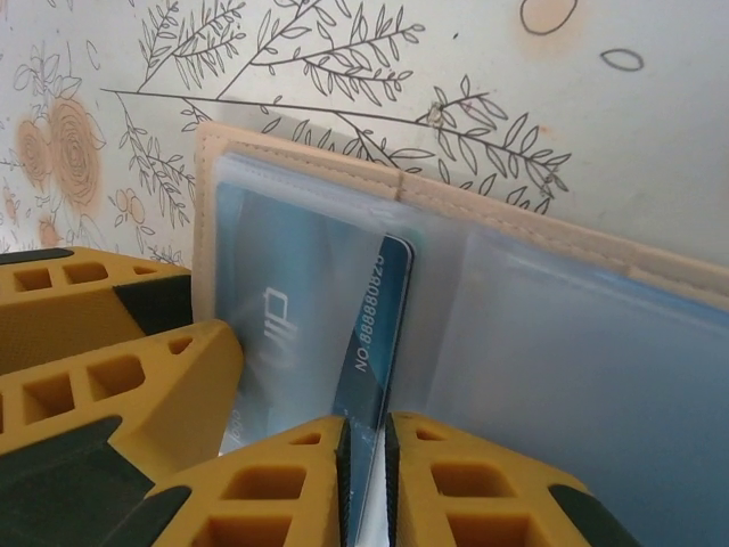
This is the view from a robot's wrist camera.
Input: how far the spot at column 695, row 446 from the spot at column 78, row 197
I need it in mm. Format: JSON
Output: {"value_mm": 214}
Input: What depth does the camera see the spot at column 78, row 197 at in mm? Format: JSON
Output: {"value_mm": 184}
Input: Give the depth of the spot at column 234, row 42 relative to the camera. I need it in mm. Format: JSON
Output: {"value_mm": 113}
Input: The spot at column 519, row 73 and the spot at column 252, row 358: distance in mm? Format: JSON
Output: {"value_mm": 92}
Input: Depth reading at the spot at column 695, row 446 in mm? Format: JSON
Output: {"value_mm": 70}
Input: Which would the camera see as farther away: the spot at column 84, row 138 or the spot at column 302, row 501? Format: JSON
Output: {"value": "spot at column 84, row 138"}
